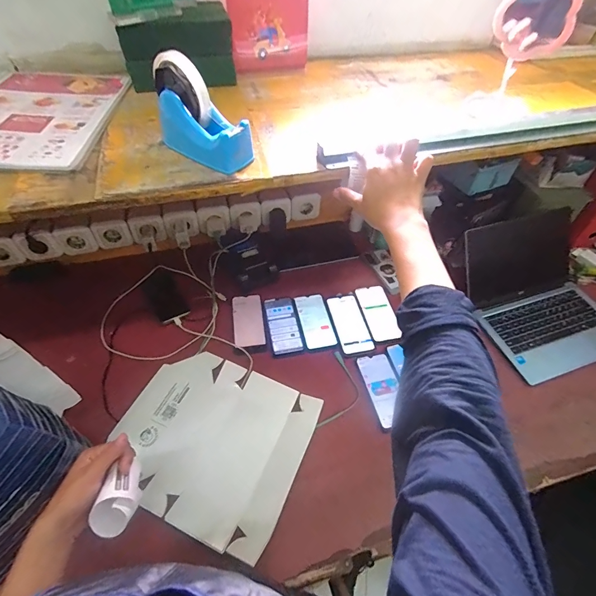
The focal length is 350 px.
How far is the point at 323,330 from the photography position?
32.58 inches

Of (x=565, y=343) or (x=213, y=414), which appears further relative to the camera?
(x=565, y=343)

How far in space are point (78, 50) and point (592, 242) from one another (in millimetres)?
1345

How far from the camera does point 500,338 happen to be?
822mm

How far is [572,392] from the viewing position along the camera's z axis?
0.728 meters

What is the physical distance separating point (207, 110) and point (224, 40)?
245 mm

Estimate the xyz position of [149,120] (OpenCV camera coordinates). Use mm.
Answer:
(-239, -284, 562)

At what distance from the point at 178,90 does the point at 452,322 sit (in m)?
0.440

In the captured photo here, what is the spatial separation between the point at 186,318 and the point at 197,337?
0.215 ft

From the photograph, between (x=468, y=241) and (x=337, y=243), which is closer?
(x=468, y=241)

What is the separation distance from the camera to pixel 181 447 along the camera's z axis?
2.161 ft

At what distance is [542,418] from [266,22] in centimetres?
95.2

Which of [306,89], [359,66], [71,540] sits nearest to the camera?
[71,540]

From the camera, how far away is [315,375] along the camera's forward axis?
751mm

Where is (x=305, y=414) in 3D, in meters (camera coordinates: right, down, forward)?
(0.015, 0.227, 0.687)

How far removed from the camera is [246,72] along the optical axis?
0.690m

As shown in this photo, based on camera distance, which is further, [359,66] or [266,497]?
[359,66]

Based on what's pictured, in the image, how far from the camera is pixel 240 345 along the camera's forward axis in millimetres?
793

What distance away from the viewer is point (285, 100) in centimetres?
63.4

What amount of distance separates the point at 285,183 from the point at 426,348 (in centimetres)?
29.5

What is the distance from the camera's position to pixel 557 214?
0.839m

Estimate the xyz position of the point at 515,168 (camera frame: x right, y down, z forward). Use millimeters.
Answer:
(563, -337, 909)

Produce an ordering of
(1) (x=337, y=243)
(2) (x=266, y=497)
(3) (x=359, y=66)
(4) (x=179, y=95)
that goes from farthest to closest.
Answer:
(1) (x=337, y=243) > (3) (x=359, y=66) > (2) (x=266, y=497) > (4) (x=179, y=95)
